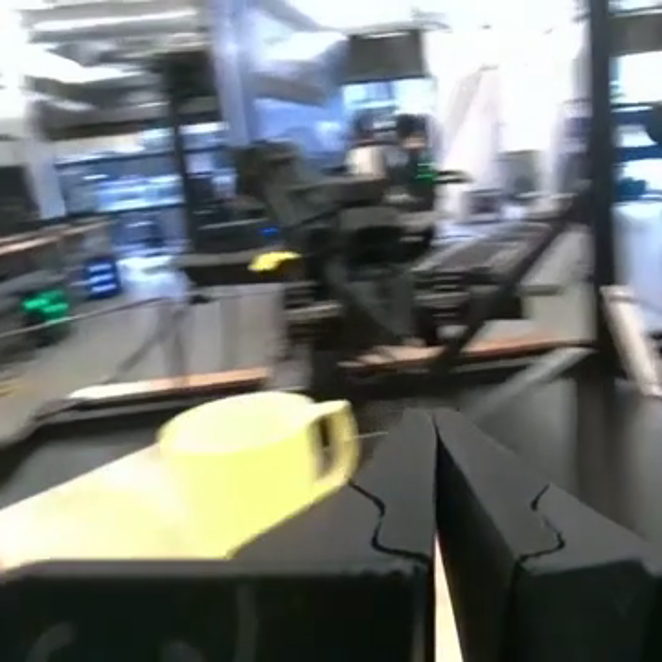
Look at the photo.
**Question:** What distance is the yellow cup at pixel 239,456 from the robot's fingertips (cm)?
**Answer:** 23.7

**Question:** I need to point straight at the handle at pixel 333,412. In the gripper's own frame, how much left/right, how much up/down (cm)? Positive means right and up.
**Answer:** (-4.1, -13.2)

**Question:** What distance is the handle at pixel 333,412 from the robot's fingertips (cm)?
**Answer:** 30.2

